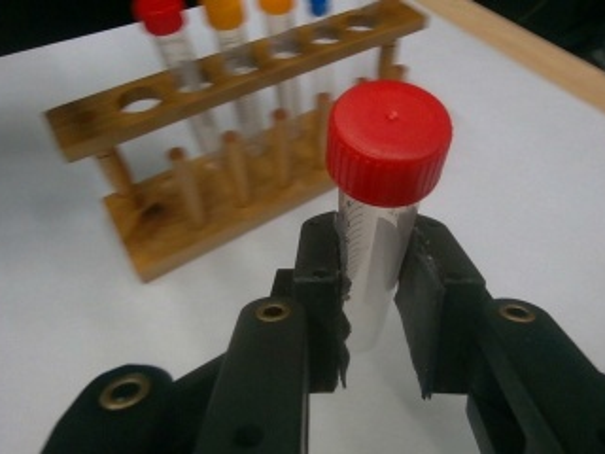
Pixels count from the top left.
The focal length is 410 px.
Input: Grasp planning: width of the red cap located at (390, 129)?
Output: ~18 millimetres
